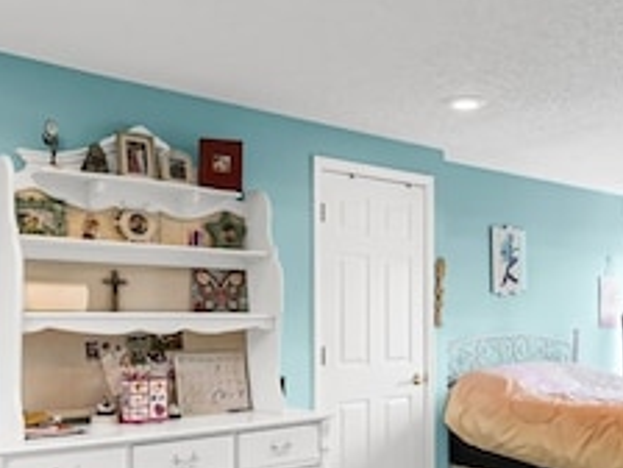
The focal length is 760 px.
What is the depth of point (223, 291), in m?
3.66
